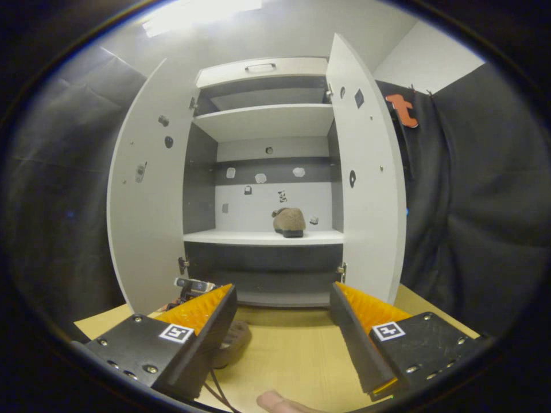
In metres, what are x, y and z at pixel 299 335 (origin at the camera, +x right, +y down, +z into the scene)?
(0.063, 0.414, 0.399)

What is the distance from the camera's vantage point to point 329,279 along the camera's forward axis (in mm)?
575

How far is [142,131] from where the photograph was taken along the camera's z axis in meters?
0.309

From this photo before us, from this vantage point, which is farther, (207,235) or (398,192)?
(207,235)

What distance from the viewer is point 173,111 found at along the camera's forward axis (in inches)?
15.91

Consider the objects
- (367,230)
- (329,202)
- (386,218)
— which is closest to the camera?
(386,218)

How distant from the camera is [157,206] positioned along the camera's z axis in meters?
0.393

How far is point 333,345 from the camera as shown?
0.333 metres

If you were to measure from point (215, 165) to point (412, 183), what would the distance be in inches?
38.14

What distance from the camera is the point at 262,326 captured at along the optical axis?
454 mm

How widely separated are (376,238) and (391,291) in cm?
9.9

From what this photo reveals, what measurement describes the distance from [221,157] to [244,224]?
1.176 feet

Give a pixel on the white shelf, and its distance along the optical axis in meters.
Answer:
(236, 237), 0.524 meters

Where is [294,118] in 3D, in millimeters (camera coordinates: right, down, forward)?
(64, -351, 577)

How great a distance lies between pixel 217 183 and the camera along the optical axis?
784 mm

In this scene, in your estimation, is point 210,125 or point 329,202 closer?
point 210,125

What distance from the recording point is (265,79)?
0.516 m

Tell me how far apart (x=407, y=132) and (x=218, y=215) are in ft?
3.604
